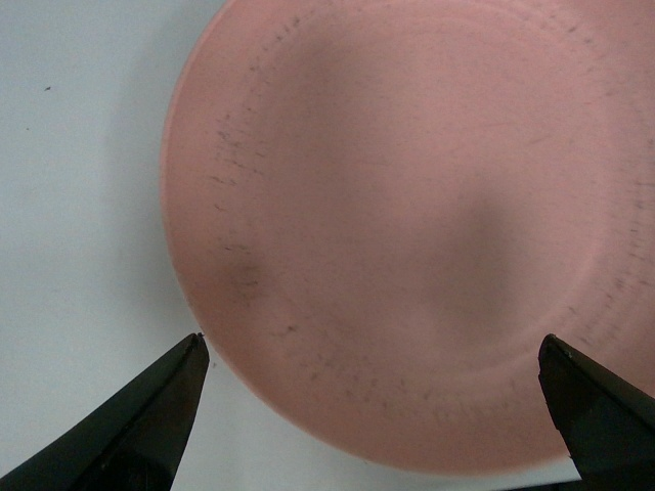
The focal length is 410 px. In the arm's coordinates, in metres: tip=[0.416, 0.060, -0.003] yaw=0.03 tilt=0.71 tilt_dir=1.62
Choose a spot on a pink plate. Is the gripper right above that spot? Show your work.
Pink plate: pixel (409, 206)
Going straight down, the gripper lands at: (348, 334)
Gap right in the image ~ 0.026 m
Gap up in the image ~ 0.055 m
Image right, in the arm's axes = (cos(yaw), sin(yaw)) = (cos(0.03), sin(0.03)) = (1.000, 0.030)
Image up, in the arm's axes = (-sin(yaw), cos(yaw)) = (-0.030, 1.000)
Move = gap right * image right + gap up * image up = 0.026 * (1.000, 0.030) + 0.055 * (-0.030, 1.000) = (0.024, 0.056) m
New position = tip + move = (0.416, 0.060) + (0.024, 0.056) = (0.440, 0.116) m
Distance to move = sqrt(0.024**2 + 0.056**2) = 0.061 m
Lined up (within 0.02 m)? 0.061 >= 0.02, so no
